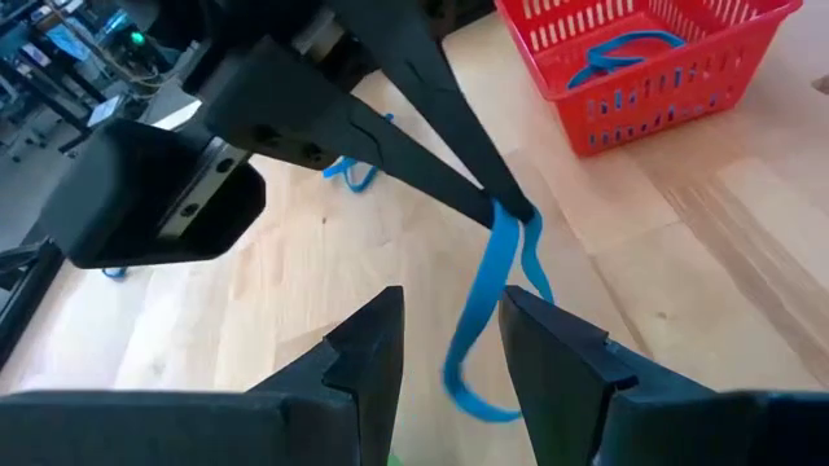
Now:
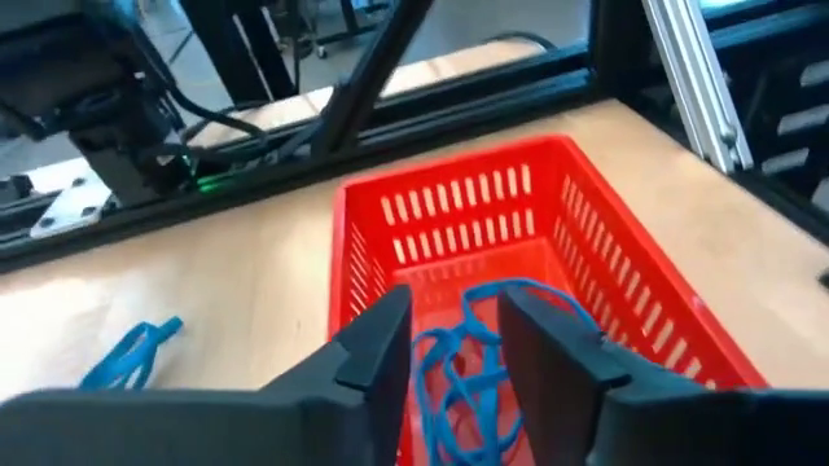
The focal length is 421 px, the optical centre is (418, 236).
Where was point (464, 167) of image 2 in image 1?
out of view
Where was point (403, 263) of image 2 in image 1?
[537, 50]
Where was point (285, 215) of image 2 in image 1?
hidden
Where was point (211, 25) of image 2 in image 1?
out of view
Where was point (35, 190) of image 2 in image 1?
hidden
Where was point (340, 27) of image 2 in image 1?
out of view
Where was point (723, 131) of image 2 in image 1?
out of view
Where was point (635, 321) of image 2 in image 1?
[709, 15]
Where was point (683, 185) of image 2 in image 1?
out of view
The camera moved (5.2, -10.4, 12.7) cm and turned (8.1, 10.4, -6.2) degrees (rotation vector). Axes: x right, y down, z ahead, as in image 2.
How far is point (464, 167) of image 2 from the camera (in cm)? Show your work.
Same point in image 1: out of view, so can't triangulate
Depth ~ 20.2 cm
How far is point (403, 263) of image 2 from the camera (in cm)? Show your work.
Same point in image 1: (537, 50)
Lens distortion: small
Corrected for the turn = (537, 50) rotated by (-8.1, -10.4, 6.2) degrees = (469, 131)
Parallax in y = 131 - 263 = -132 px
Pixels from centre = 131 - 236 = -105 px
Depth = (focal length * move down - pixels from centre * move ahead) / parallax = (421 * (-10.4) - (-105) * 12.7) / (-132) = (-4378.4 - (-1333.5)) / (-132) = -3044.9 / (-132) = 23.1 cm
